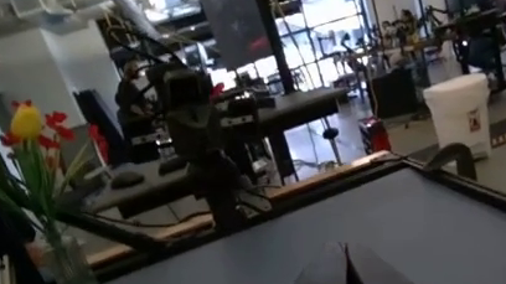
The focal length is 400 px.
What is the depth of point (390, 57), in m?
5.304
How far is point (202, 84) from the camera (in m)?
0.580
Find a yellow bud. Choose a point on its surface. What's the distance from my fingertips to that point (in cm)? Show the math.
Where the fingertips would meet: at (346, 258), depth ≈ 10.9 cm
Yellow bud: at (26, 120), depth ≈ 54.0 cm
Ahead = object depth − fingertip depth = 54.0 − 10.9 = 43.1 cm
Right of the fingertips ≈ -39.0 cm
Down from the fingertips ≈ -11.1 cm
Straight-line distance = √(ahead² + right² + down²) = √(43.1² + (-39.0)² + (-11.1)²) = 59.2 cm
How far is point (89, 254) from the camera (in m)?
0.792
